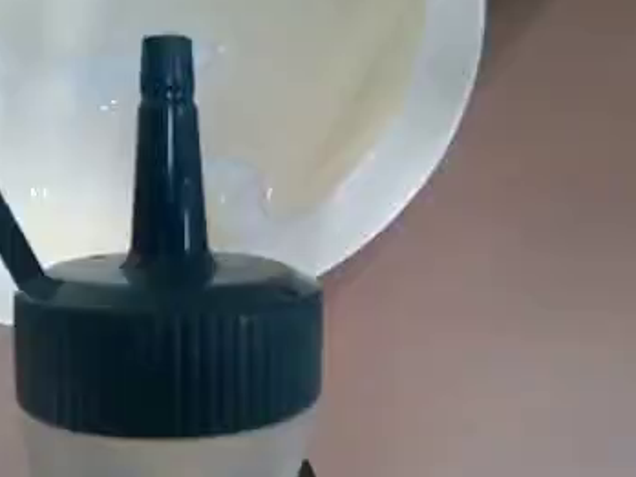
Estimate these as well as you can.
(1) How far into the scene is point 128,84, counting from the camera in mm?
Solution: approximately 184mm
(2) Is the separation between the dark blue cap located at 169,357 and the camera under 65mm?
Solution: no
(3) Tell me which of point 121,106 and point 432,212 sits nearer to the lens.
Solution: point 121,106
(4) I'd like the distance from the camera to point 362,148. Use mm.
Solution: approximately 205mm
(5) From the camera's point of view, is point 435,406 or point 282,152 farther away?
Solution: point 435,406
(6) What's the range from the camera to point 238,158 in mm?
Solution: approximately 207mm
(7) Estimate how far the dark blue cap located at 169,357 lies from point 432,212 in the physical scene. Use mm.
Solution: approximately 172mm
